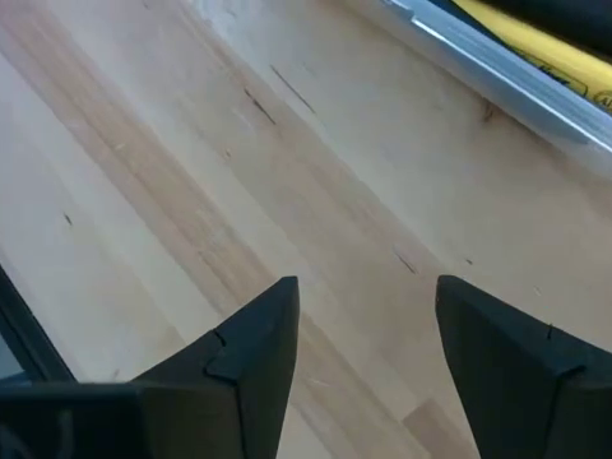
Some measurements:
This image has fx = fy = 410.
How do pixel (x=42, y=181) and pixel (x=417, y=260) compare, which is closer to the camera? pixel (x=417, y=260)
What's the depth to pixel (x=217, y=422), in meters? about 0.050 metres
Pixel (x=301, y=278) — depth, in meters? about 0.137 metres
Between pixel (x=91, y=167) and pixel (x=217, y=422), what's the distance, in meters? about 0.150 metres
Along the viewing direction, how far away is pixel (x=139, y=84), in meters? about 0.162 metres
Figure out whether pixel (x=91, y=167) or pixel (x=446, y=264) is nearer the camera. pixel (x=446, y=264)
